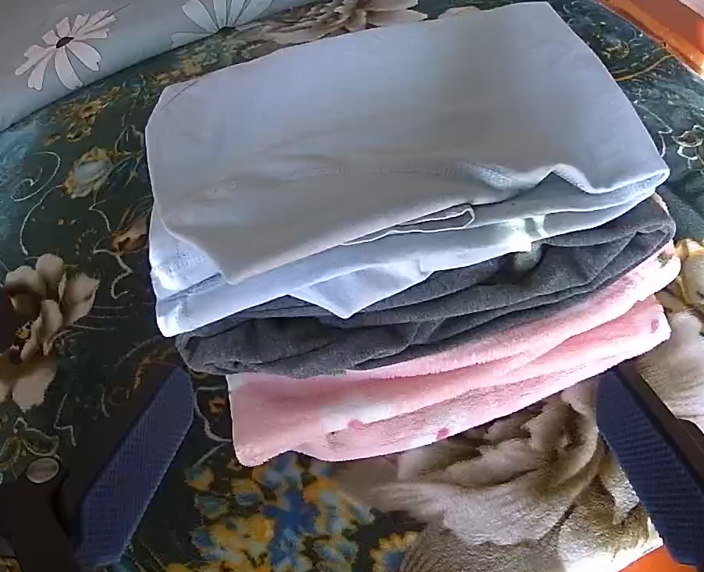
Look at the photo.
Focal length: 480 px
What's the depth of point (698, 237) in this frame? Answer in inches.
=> Approx. 11.7 in
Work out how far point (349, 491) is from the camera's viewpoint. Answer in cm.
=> Approx. 26.1 cm
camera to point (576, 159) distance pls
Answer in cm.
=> Approx. 19.1 cm
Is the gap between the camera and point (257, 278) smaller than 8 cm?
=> No
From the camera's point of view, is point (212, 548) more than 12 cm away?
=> Yes
